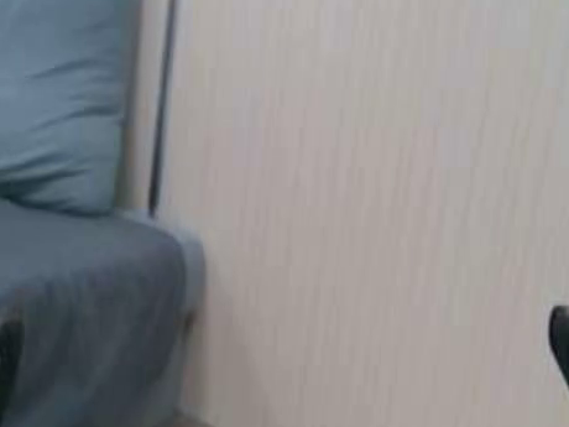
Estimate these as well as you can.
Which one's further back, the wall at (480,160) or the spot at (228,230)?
spot at (228,230)
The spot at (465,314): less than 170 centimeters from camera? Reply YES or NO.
YES
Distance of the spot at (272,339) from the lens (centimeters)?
113.9
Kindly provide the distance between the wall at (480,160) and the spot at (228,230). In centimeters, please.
46.0
